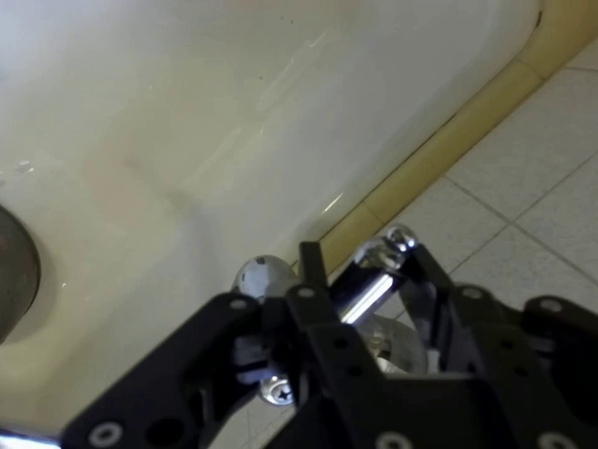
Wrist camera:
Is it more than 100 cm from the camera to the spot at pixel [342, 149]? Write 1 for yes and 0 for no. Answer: 0
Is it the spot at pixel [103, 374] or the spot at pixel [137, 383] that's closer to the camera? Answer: Closer: the spot at pixel [137, 383]
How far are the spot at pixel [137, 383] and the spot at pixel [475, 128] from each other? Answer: I'd say 32.8 cm.
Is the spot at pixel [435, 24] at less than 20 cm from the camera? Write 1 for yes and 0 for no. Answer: 0
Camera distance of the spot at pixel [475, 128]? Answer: Its depth is about 35.3 cm.
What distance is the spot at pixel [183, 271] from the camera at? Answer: Close to 49.3 cm.
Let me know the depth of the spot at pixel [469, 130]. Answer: Looks like 35.4 cm.
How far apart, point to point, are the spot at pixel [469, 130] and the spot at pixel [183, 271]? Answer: My estimate is 31.6 cm.
